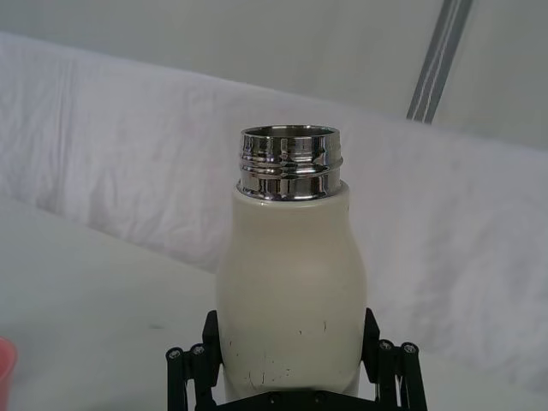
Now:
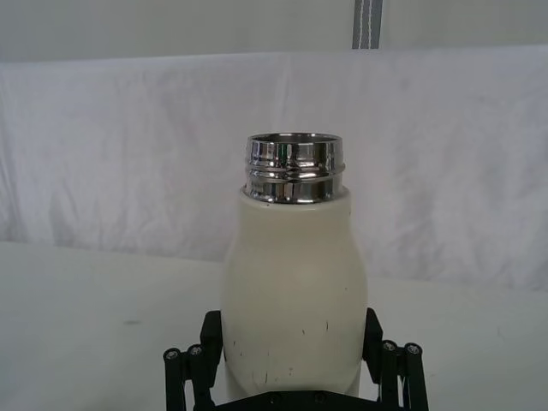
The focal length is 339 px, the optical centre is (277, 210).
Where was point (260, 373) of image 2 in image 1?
moved
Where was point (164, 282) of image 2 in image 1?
[188, 291]
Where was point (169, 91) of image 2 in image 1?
[233, 113]
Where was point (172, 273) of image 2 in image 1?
[196, 283]
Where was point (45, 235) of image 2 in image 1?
[81, 213]
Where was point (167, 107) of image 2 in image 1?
[227, 127]
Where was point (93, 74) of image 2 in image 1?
[167, 81]
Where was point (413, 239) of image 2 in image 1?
[429, 306]
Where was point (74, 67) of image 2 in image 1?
[151, 70]
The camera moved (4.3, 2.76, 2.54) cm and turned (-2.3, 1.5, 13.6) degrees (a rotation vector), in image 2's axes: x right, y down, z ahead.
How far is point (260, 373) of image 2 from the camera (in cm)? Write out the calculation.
Match in image 1: it moved, so can't triangulate
Estimated depth ~ 14.1 cm
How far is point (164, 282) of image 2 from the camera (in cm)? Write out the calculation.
Match in image 1: (188, 291)
Lens distortion: small
With the camera's turn undone = (188, 291) rotated by (2.3, -1.5, -13.6) degrees = (199, 297)
Disparity in x = 199 - 164 = 35 px
Pixels from centre = 199 - 277 = -78 px
Depth = (focal length * move right - pixels from centre * move ahead) / disparity = (339 * 4.3 - (-78) * 2.54) / 35 = (1457.7 - (-198.12)) / 35 = 1655.82 / 35 = 47.3 cm
